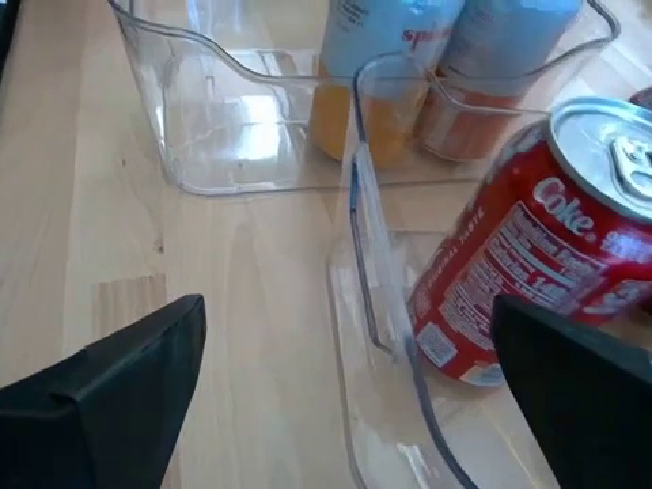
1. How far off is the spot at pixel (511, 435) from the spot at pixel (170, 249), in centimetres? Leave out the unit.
19.5
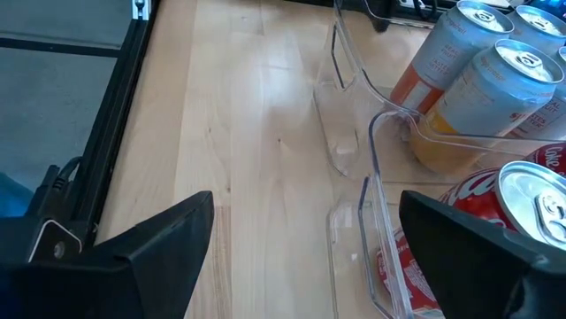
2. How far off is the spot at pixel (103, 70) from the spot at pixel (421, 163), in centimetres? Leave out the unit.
149.5
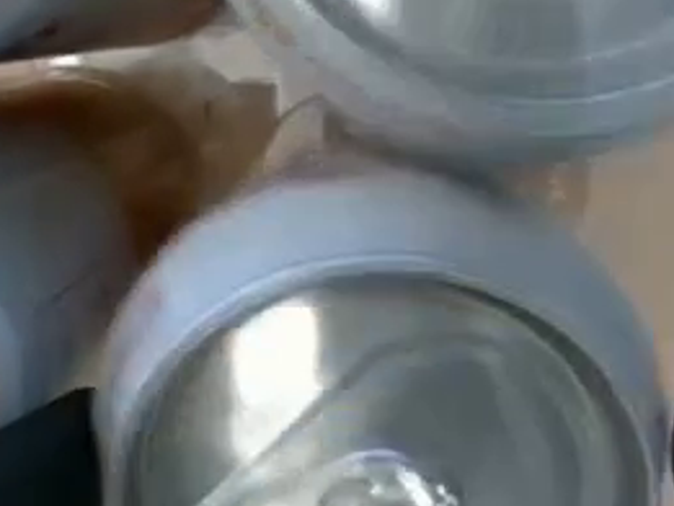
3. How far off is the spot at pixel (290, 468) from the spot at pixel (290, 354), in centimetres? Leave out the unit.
1.3
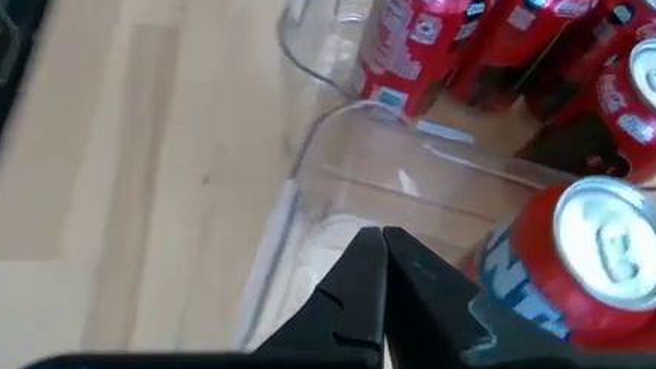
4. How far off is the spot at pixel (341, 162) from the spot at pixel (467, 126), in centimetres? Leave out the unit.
10.4
